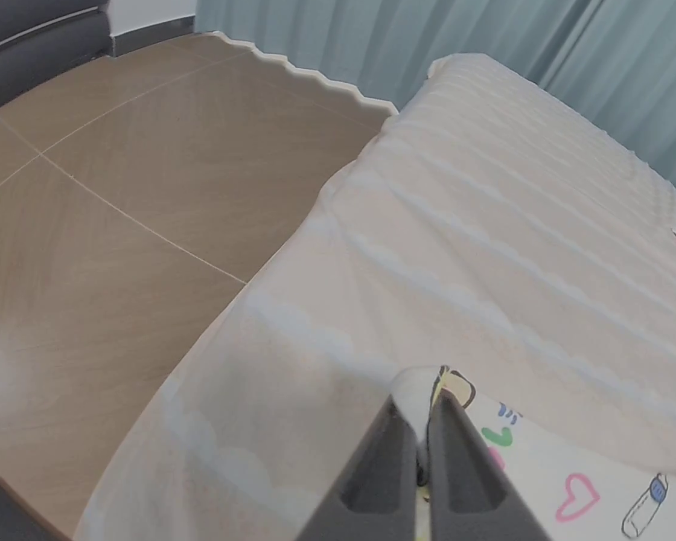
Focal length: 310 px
**Question:** Estimate the camera's range to pixel 384,334.
1: 10 centimetres 2: 65 centimetres 3: 34 centimetres 4: 18 centimetres
**Answer:** 4

**Question:** Could you estimate how far pixel 245,368 is from the camera?
1: 11 centimetres 2: 7 centimetres 3: 16 centimetres
**Answer:** 3

**Question:** Could you estimate how far pixel 615,195 is from the camera?
1: 15 centimetres 2: 40 centimetres 3: 65 centimetres 4: 24 centimetres
**Answer:** 2

**Question:** Looking at this photo, what's the depth of pixel 536,402?
1: 26 centimetres 2: 17 centimetres
**Answer:** 2

**Question:** what is distance of pixel 367,116 to the camera
1: 83 centimetres 2: 58 centimetres 3: 119 centimetres
**Answer:** 3

**Question:** How far off is pixel 241,334 from whoever took this picture?
1: 35 centimetres 2: 17 centimetres 3: 4 centimetres 4: 9 centimetres
**Answer:** 2

**Question:** What's the z-distance of pixel 558,276 from the camera?
1: 7 centimetres 2: 24 centimetres 3: 4 centimetres 4: 13 centimetres
**Answer:** 2

